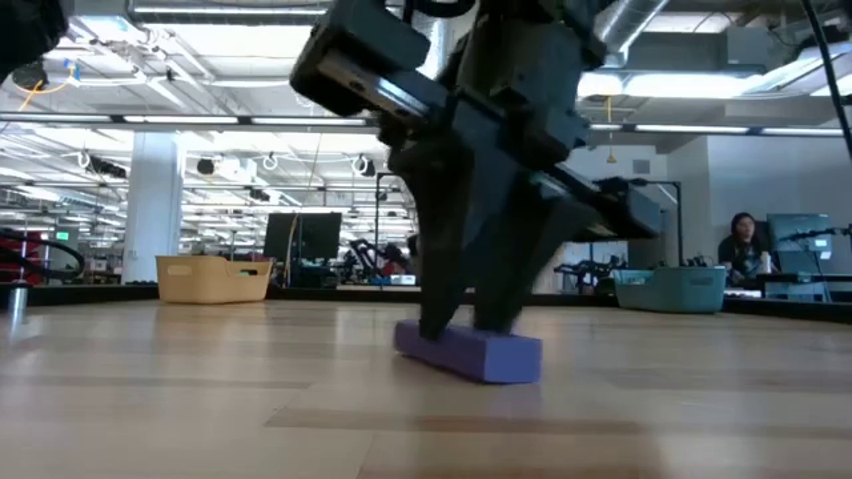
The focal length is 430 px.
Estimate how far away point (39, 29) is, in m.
0.505
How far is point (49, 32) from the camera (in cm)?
52.4
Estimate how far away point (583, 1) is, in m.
0.190
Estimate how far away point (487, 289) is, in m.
0.190
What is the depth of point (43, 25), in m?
0.508
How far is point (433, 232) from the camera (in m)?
0.182
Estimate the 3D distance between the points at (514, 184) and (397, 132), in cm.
7.2
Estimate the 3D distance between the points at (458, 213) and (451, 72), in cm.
9.0
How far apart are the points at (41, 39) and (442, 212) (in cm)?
61.1
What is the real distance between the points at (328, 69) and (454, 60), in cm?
9.6
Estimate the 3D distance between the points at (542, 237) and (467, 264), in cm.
3.6
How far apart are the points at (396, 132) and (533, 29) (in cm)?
8.7
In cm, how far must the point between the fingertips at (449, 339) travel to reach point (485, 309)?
2.0
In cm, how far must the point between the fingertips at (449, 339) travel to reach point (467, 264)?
3.7
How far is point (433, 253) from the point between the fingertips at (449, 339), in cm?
3.8
